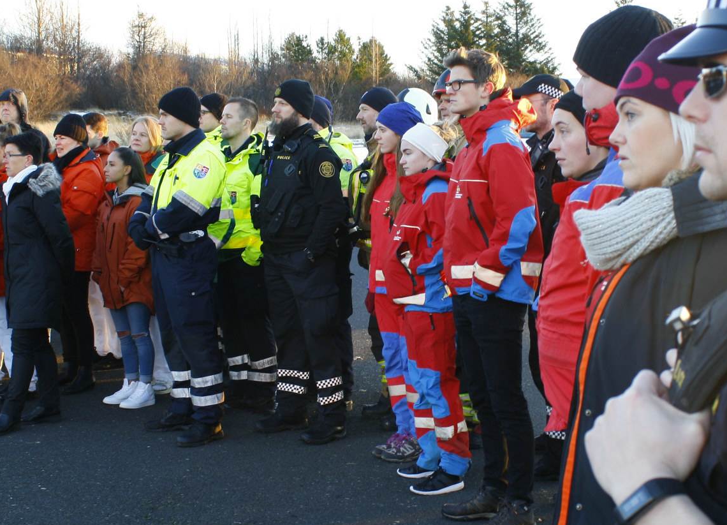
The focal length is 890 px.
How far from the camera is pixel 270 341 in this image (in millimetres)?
6817

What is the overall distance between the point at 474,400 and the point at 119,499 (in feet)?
6.71

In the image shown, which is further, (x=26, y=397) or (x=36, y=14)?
(x=36, y=14)

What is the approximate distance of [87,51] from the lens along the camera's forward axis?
4480cm

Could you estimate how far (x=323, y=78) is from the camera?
4723 cm

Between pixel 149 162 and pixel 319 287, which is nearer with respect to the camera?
pixel 319 287

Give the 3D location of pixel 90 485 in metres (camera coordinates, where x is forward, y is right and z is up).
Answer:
(5.12, -1.59, -1.30)

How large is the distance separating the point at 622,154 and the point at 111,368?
22.4 ft

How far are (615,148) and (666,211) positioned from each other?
48.2 inches

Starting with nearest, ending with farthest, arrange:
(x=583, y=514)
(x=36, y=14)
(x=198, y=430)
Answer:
(x=583, y=514) → (x=198, y=430) → (x=36, y=14)

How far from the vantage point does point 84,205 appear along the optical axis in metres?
7.40

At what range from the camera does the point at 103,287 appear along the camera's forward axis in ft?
23.2

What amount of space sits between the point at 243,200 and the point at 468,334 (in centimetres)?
264

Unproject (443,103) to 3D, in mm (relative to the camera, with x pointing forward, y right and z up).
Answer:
(5424, 484, 958)

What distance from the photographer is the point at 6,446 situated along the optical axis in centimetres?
590

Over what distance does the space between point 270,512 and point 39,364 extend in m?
2.63

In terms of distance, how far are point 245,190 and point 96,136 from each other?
8.87 ft

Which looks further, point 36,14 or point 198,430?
point 36,14

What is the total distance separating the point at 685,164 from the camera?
1.90m

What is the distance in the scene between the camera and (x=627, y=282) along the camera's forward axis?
1.71m

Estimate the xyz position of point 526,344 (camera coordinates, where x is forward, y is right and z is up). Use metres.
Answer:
(8.31, 1.53, -0.77)

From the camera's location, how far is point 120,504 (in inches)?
189

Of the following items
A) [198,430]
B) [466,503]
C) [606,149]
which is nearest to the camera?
[606,149]
